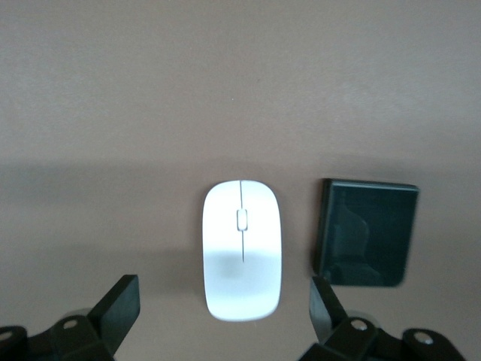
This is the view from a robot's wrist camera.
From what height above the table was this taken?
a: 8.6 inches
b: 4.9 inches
a
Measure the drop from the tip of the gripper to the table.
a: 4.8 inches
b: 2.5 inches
b
